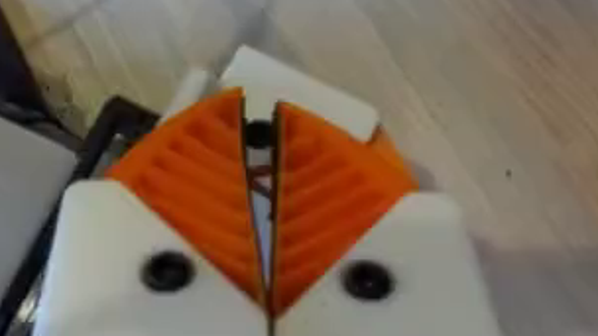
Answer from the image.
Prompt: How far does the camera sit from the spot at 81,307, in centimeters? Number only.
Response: 13.3

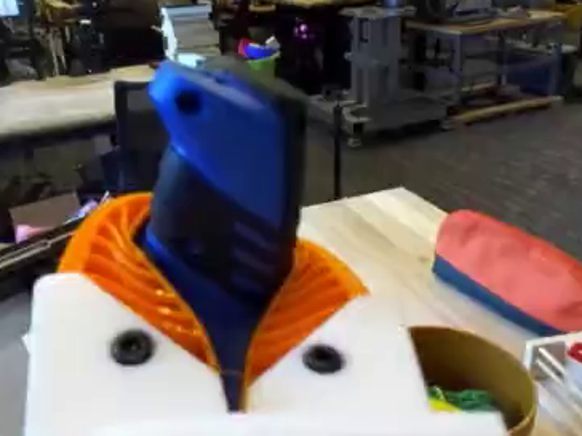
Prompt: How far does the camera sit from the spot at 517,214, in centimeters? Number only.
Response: 313.6

